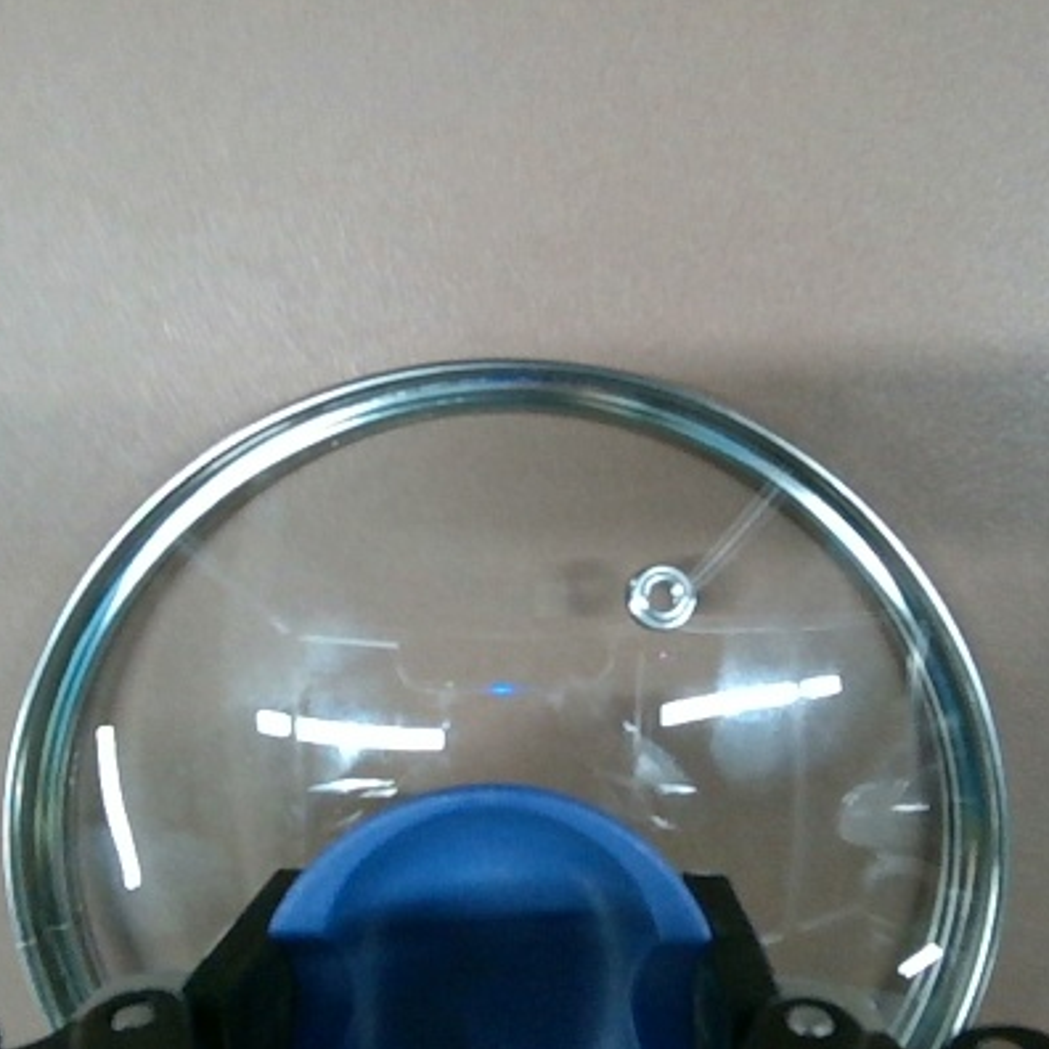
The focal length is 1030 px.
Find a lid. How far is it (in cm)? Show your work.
Position in the image: (560, 576)
Opposite edges: (32, 682), (990, 717)
Apparent size = √((990 − 32)² + (717 − 682)²) = 959 px
Real size ≈ 16.4 cm
Distance from the camera = focal length × real size ÷ apparent size = 1030 × 16.4 ÷ 959 = 17.6 cm
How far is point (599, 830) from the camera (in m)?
0.134
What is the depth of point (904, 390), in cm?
17.3
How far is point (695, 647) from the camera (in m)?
0.176
